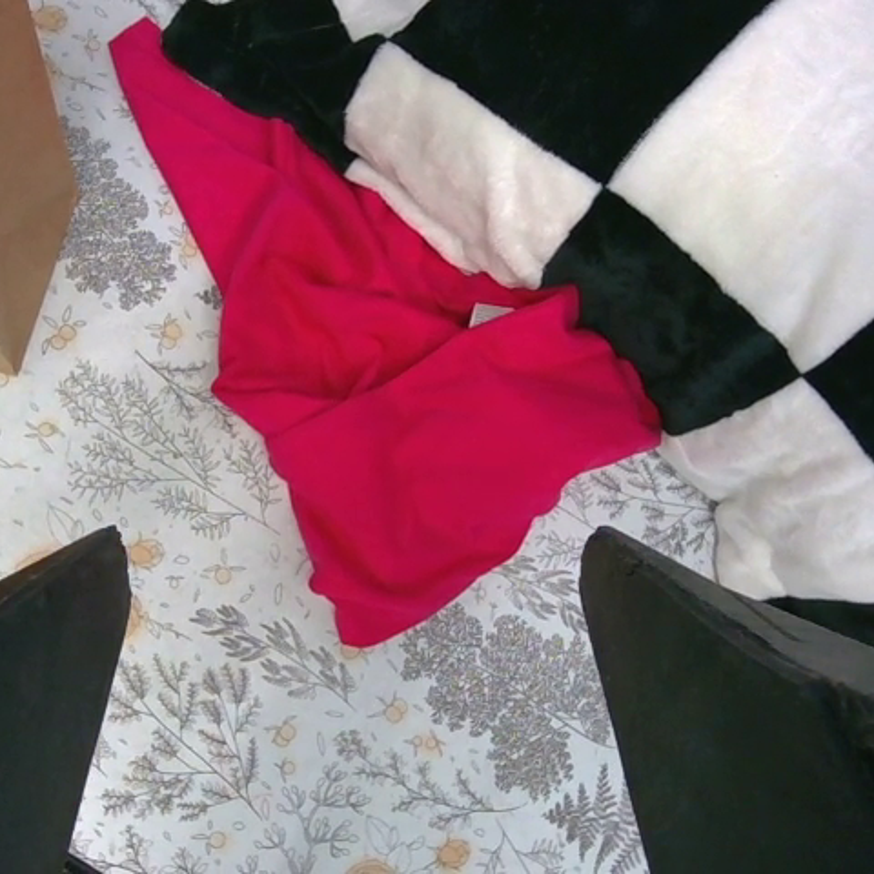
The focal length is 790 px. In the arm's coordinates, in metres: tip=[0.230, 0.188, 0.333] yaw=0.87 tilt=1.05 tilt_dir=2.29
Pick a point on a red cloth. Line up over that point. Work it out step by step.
Red cloth: at (432, 419)
Spot straight below the gripper: (225, 564)
Offset right in the picture ≈ 0.120 m
Offset up in the picture ≈ 0.086 m
Picture right, in the arm's axes = (cos(yaw), sin(yaw)) = (cos(0.87), sin(0.87)) = (0.645, 0.764)
Picture up, in the arm's axes = (-sin(yaw), cos(yaw)) = (-0.764, 0.645)
Move = offset right · picture right + offset up · picture up = 0.120 · (0.645, 0.764) + 0.086 · (-0.764, 0.645) = (0.012, 0.147) m
Target = tip + move = (0.230, 0.188) + (0.012, 0.147) = (0.242, 0.335) m
Distance to move = √(0.012² + 0.147²) = 0.147 m
Lined up before the move (within 0.02 m)? 0.147 ≥ 0.02, so no
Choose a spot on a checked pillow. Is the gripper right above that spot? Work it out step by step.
Checked pillow: at (807, 177)
Spot straight below the gripper: (225, 564)
Offset right in the picture ≈ 0.267 m
Offset up in the picture ≈ 0.185 m
Picture right, in the arm's axes = (cos(yaw), sin(yaw)) = (cos(0.87), sin(0.87)) = (0.645, 0.764)
Picture up, in the arm's axes = (-sin(yaw), cos(yaw)) = (-0.764, 0.645)
Move = offset right · picture right + offset up · picture up = 0.267 · (0.645, 0.764) + 0.185 · (-0.764, 0.645) = (0.031, 0.323) m
Target = tip + move = (0.230, 0.188) + (0.031, 0.323) = (0.261, 0.511) m
Distance to move = √(0.031² + 0.323²) = 0.324 m
Lined up (within 0.02 m)? 0.324 ≥ 0.02, so no
